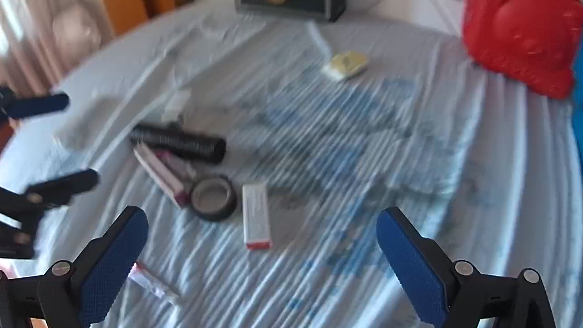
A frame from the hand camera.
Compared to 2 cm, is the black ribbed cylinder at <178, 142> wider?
Yes
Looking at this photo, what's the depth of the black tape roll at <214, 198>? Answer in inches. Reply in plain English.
From the lens, the black tape roll at <214, 198> is about 12.2 in away.
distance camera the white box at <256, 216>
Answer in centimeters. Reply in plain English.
Along the camera's viewing axis, the white box at <256, 216> is 27.7 cm out.
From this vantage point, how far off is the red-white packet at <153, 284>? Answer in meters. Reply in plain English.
The camera sees the red-white packet at <153, 284> at a depth of 0.237 m.
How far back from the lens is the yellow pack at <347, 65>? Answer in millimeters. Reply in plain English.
Along the camera's viewing axis, the yellow pack at <347, 65> is 448 mm out.
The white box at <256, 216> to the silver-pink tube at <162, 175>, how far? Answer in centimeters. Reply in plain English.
In the real scene, the white box at <256, 216> and the silver-pink tube at <162, 175> are separated by 12.4 cm, point to point.
